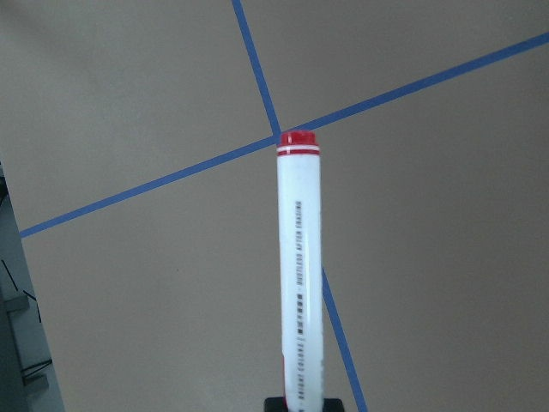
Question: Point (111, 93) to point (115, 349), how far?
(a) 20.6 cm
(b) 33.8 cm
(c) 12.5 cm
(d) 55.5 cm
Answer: (b) 33.8 cm

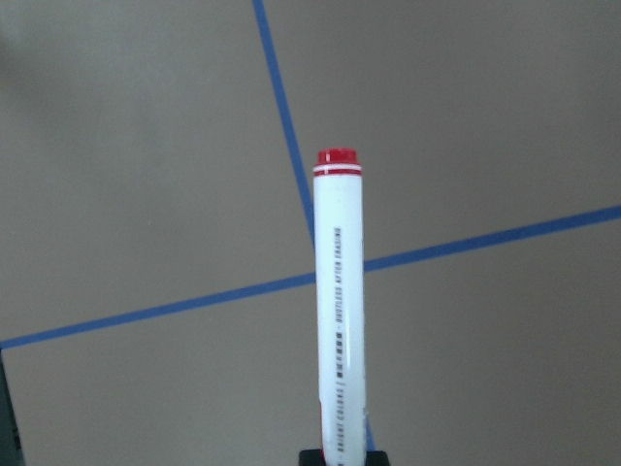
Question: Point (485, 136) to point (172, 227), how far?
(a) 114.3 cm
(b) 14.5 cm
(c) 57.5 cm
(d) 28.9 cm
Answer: (d) 28.9 cm

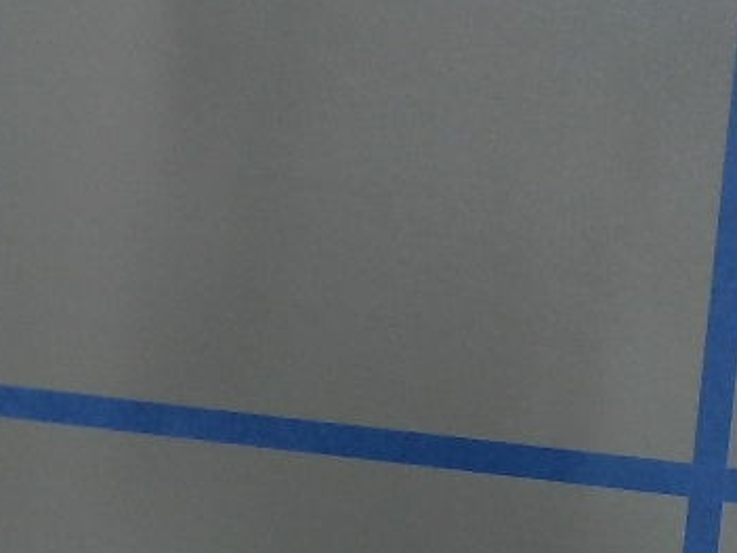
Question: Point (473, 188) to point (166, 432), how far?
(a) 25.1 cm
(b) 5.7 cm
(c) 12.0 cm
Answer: (c) 12.0 cm

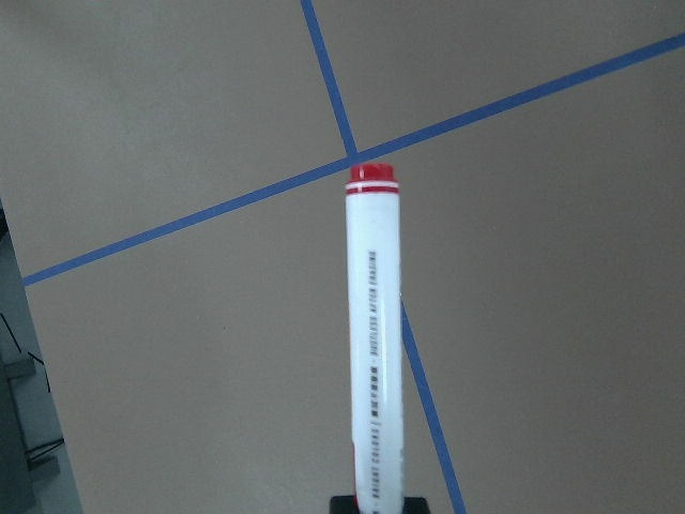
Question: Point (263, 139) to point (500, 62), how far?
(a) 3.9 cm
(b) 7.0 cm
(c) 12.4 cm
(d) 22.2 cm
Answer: (d) 22.2 cm

